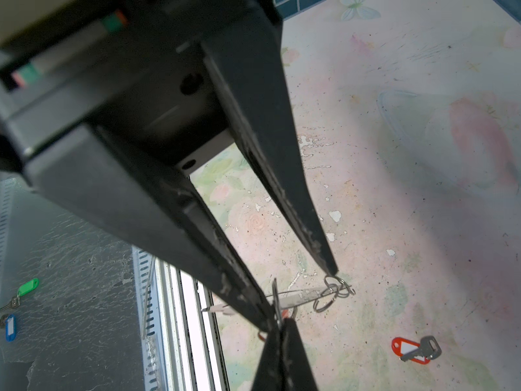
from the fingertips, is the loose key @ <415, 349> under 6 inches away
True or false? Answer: false
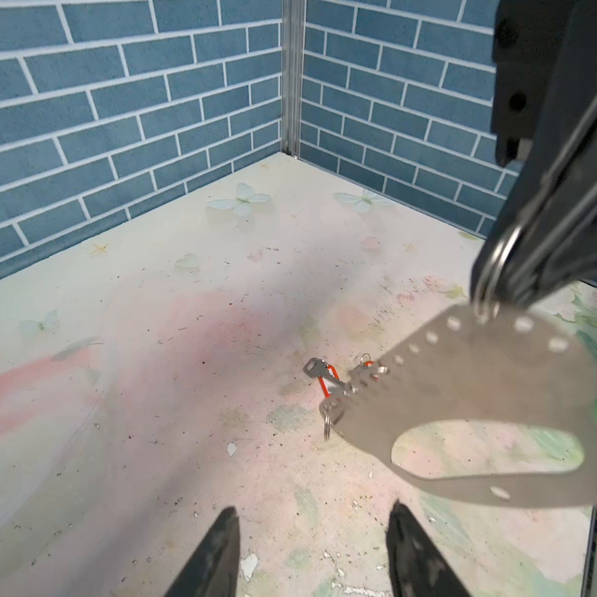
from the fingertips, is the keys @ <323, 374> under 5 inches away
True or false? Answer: false
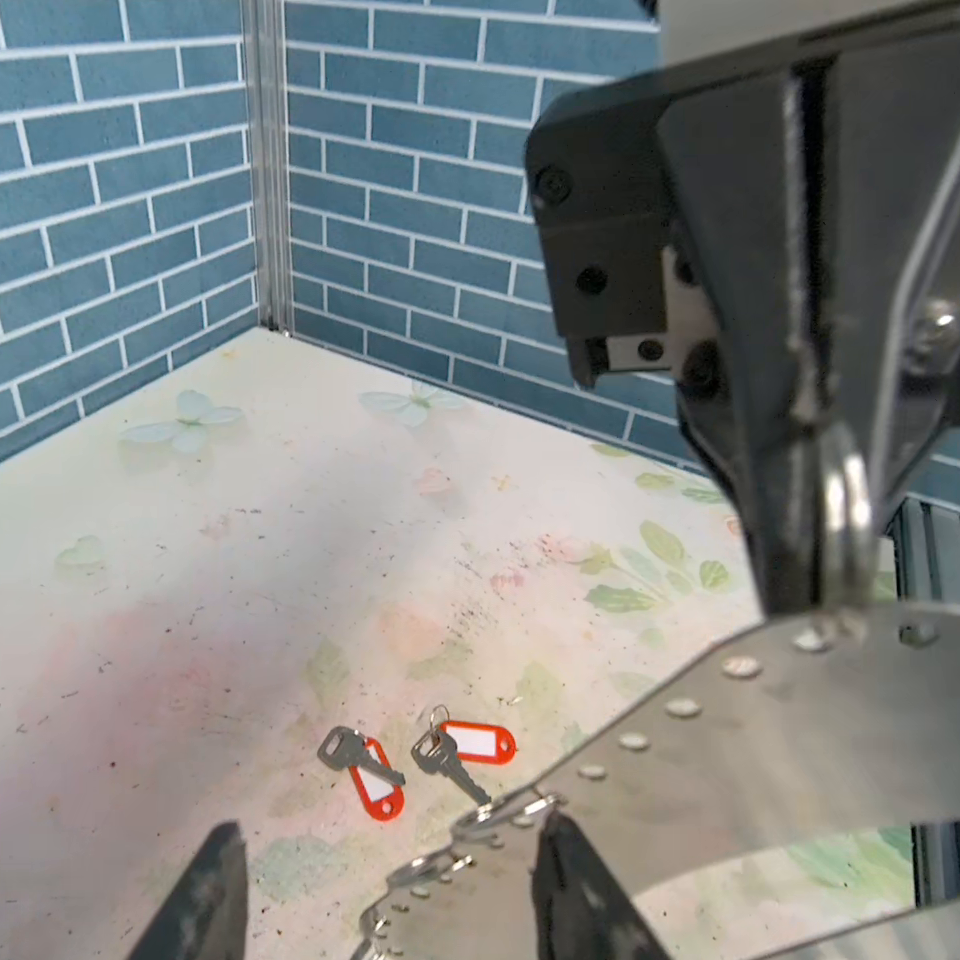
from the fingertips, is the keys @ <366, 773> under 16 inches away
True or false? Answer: true
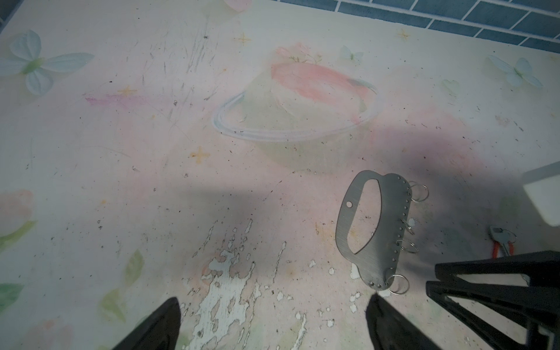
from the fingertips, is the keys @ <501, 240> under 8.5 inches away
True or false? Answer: false
